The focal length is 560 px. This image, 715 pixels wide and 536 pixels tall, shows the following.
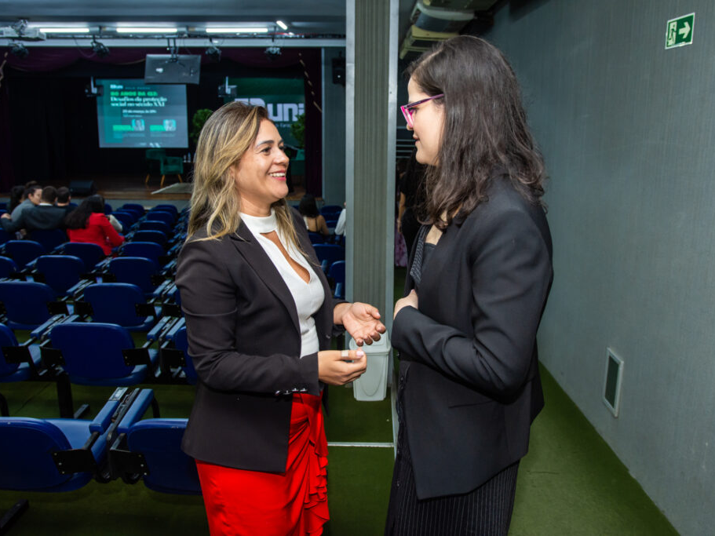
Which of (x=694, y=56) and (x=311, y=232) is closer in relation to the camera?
(x=694, y=56)

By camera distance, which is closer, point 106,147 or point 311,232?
point 311,232

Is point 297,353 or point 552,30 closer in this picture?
point 297,353

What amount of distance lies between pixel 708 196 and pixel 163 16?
969cm

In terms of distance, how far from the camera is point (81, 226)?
19.2 feet

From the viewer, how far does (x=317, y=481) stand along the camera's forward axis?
69.0 inches

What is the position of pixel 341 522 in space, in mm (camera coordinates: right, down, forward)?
(-73, 1138, 2528)

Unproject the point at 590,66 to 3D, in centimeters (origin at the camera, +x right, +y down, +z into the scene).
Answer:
(142, -123, 339)

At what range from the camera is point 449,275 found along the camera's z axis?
3.36ft

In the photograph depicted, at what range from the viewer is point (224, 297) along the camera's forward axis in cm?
135

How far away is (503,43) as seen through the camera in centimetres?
580

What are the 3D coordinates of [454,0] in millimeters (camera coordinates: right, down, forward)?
(1031, -2831, 5943)

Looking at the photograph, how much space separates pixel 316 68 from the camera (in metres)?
12.5

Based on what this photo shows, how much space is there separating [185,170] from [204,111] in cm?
175

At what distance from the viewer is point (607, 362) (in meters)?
3.17

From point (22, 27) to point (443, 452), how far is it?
11.1 m

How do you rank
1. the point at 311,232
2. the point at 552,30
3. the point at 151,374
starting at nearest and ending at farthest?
the point at 151,374, the point at 552,30, the point at 311,232

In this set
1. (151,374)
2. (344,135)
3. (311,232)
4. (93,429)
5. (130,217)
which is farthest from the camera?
(344,135)

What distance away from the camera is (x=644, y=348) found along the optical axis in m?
2.70

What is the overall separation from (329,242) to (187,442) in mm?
5476

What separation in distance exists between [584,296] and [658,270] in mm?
974

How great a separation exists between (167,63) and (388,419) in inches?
380

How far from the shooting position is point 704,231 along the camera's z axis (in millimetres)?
2221
